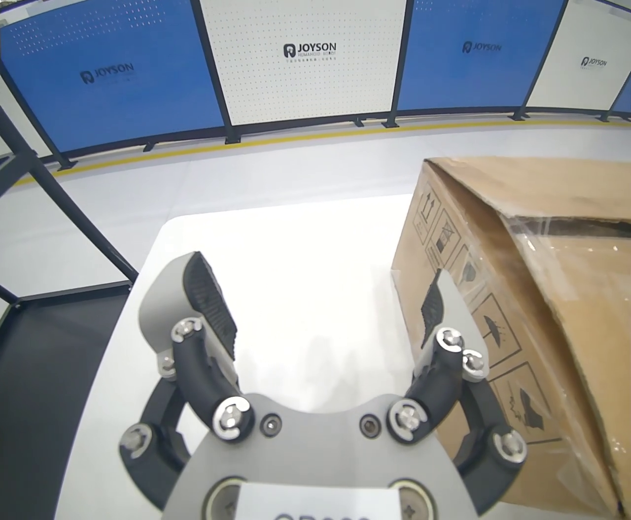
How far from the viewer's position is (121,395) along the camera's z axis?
0.760 ft

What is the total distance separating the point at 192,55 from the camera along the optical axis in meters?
1.559

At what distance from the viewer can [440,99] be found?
2.141 m

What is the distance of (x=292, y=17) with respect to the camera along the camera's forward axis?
1.526 meters

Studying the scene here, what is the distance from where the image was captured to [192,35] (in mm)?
1475

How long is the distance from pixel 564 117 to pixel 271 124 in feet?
11.033

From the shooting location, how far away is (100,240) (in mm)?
461

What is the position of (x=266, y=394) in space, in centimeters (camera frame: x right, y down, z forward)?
(-5.6, 13.6, 23.5)

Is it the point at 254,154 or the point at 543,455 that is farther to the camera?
the point at 254,154

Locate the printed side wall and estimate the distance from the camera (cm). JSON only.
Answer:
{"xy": [473, 295], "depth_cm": 14.9}

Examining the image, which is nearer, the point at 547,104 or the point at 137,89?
the point at 137,89

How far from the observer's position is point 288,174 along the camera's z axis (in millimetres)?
1661

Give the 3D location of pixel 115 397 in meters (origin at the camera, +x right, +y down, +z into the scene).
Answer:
(-0.215, 0.143, 0.231)

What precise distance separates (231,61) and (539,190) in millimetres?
2207

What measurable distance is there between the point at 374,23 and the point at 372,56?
21.6 cm

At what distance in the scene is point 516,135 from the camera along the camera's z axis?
6.809ft

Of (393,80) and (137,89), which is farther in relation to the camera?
(393,80)

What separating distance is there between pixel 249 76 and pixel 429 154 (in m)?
1.516
